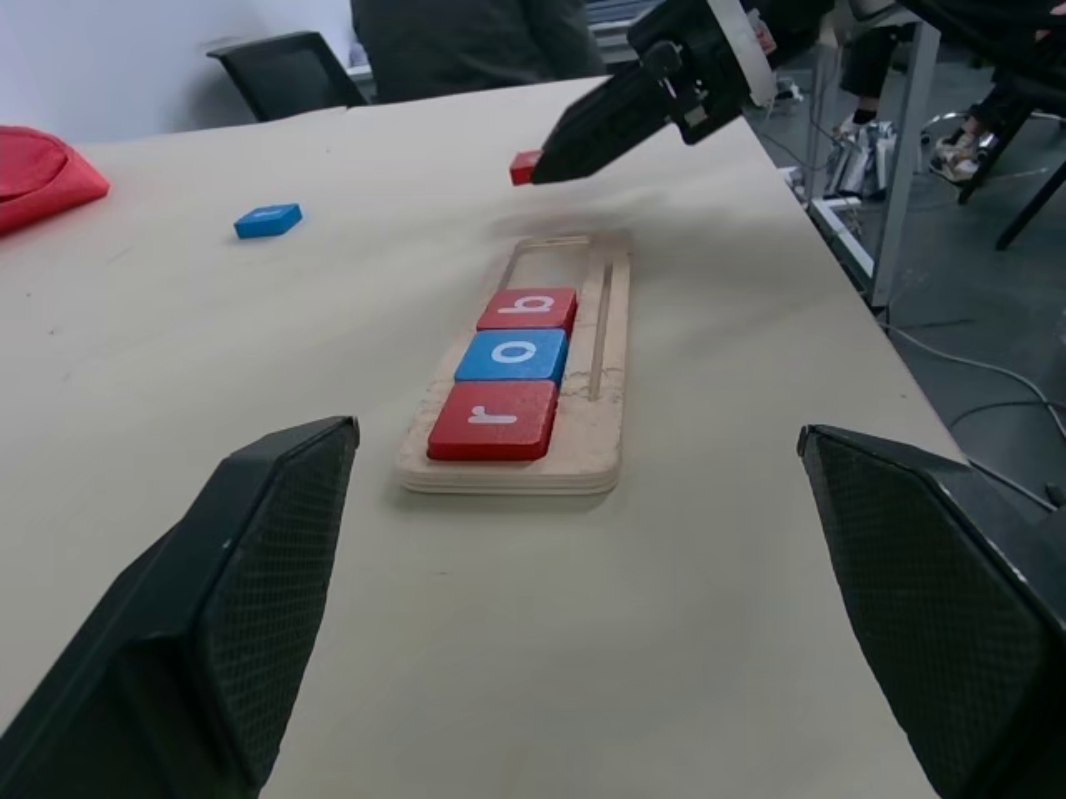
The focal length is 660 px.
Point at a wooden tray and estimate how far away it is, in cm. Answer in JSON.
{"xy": [583, 458], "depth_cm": 15.7}
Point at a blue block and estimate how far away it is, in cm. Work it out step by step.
Location: (497, 353)
Endpoints: (466, 353), (566, 356)
Span in the image = sqrt((566 - 466)**2 + (356 - 353)**2) = 100 px
Actual span ~ 3.0 cm
Distance from the camera = focal length * actual span / span in the image = 660 * 3.0 / 100 = 19.8 cm
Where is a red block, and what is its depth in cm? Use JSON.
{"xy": [523, 162], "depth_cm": 33.1}
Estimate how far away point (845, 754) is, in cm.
9.0
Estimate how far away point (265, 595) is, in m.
0.067
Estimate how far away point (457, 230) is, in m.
0.318
